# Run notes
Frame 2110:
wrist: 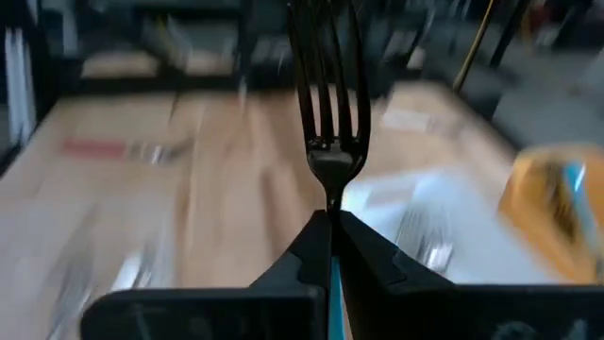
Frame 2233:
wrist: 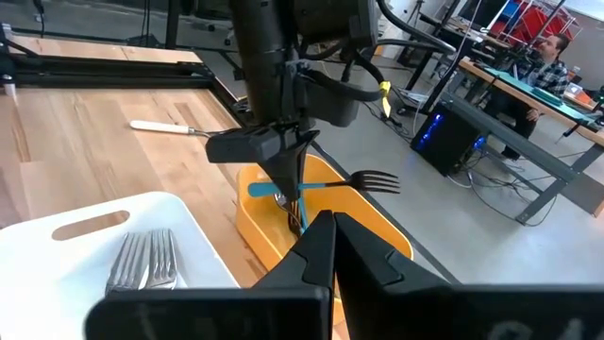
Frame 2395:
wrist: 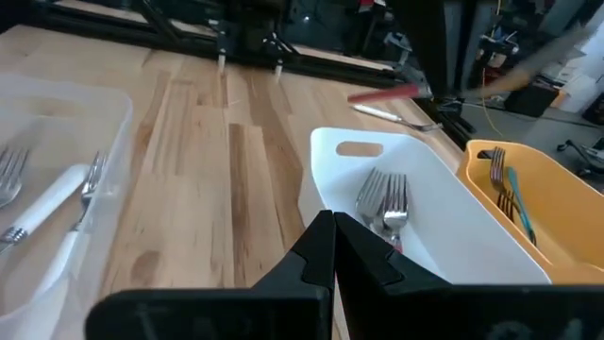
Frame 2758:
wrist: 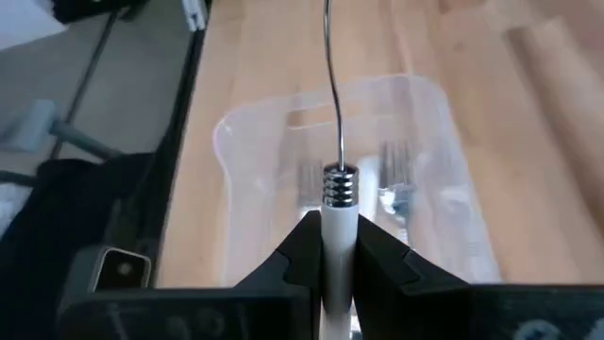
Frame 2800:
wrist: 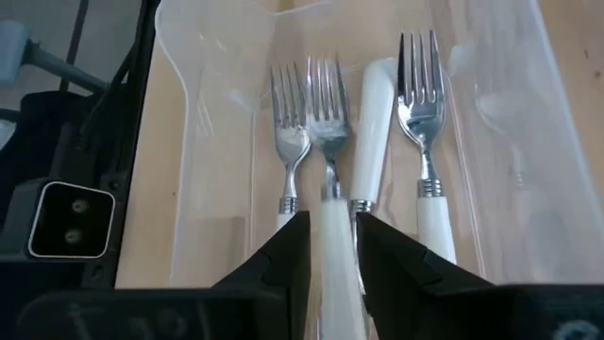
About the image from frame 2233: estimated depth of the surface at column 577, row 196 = 3396 mm
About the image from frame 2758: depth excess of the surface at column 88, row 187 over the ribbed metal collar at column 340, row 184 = 328 mm
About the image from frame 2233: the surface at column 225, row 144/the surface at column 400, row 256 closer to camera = the surface at column 400, row 256
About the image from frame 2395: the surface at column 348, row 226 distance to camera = 90 mm
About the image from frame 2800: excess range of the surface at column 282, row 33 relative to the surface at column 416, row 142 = 51 mm
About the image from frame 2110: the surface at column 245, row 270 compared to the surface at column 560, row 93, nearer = the surface at column 245, row 270
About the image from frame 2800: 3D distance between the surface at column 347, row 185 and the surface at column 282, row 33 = 119 mm
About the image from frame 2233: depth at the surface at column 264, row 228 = 405 mm
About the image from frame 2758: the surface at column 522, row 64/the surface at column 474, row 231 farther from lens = the surface at column 522, row 64
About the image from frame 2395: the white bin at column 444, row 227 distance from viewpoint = 302 mm
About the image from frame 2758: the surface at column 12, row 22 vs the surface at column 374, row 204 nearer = the surface at column 374, row 204
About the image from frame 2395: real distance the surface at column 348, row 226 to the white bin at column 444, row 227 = 248 mm
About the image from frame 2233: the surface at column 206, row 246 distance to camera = 268 mm
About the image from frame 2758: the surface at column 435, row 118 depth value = 250 mm
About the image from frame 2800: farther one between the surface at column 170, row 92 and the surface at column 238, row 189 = the surface at column 170, row 92
